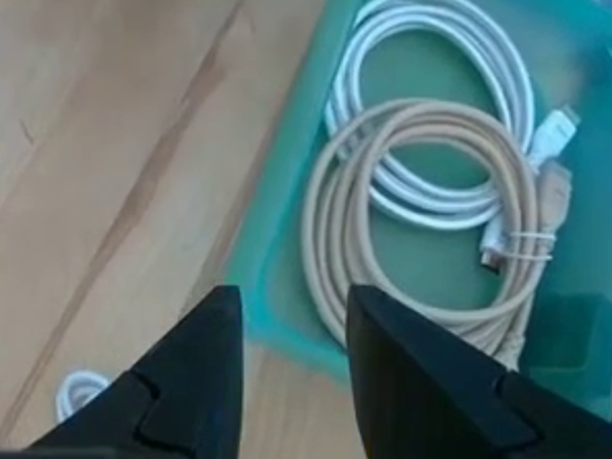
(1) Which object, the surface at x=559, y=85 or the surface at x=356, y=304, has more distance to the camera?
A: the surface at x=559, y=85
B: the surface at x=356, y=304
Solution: A
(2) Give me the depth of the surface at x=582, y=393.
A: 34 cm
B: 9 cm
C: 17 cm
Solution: A
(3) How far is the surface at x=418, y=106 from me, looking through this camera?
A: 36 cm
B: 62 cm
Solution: A
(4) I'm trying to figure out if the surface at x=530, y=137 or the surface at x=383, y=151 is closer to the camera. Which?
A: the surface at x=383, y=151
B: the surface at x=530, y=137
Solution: A
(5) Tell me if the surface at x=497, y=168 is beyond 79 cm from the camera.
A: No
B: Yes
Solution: A
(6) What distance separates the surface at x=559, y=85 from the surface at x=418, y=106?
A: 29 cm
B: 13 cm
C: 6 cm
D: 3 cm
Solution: B
